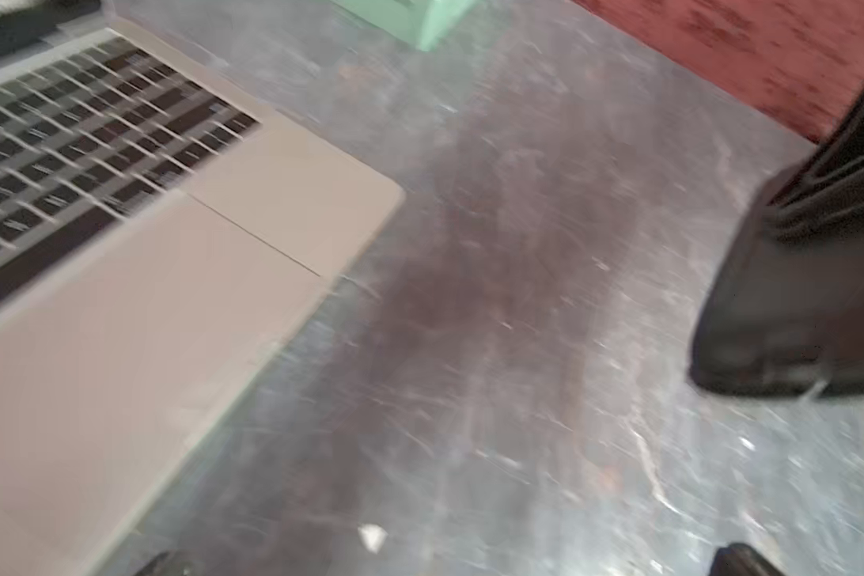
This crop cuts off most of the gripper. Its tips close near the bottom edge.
Along the tool axis, the laptop sits beyond the tool tip by 14.7 cm.
The laptop lies to the gripper's left.
